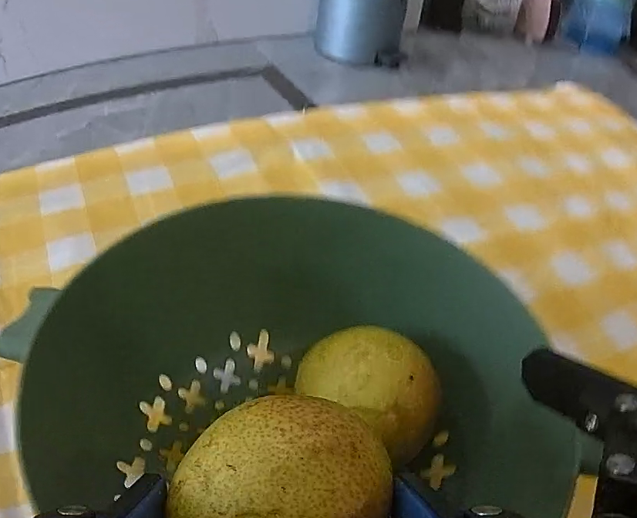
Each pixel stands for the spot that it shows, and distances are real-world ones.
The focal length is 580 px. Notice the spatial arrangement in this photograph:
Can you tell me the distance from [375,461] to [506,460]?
105 mm

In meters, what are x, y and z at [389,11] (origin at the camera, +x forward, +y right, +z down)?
(1.474, 0.199, -0.684)

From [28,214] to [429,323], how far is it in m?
0.266

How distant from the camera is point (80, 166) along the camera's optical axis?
393 millimetres

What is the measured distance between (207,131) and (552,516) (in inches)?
14.69

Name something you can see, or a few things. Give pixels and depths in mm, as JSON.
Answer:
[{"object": "green colander", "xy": [143, 295], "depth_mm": 236}]

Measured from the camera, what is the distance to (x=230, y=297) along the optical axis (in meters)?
0.268

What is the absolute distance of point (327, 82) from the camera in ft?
4.801

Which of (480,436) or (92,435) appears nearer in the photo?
(92,435)

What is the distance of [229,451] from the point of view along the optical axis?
127 millimetres

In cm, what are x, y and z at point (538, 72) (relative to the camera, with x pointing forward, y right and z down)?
(180.5, 74.9, -65.7)

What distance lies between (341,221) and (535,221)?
0.704ft

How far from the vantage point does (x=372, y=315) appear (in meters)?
0.274

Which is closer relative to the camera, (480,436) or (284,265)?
(480,436)

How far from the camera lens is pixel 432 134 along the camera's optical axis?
48.2 centimetres

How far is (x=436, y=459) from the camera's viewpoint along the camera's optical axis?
0.818 ft

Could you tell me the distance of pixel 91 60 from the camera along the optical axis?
1.425 m
